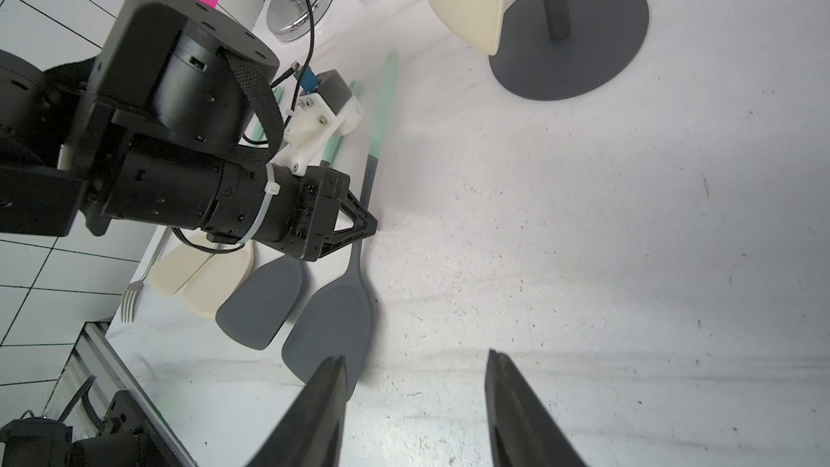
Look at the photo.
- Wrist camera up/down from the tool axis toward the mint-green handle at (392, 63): up
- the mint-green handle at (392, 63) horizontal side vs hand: left
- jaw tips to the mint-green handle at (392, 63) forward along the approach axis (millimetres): 380
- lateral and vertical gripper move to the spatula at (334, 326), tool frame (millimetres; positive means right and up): [-78, -163]
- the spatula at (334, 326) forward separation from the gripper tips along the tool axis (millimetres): 161
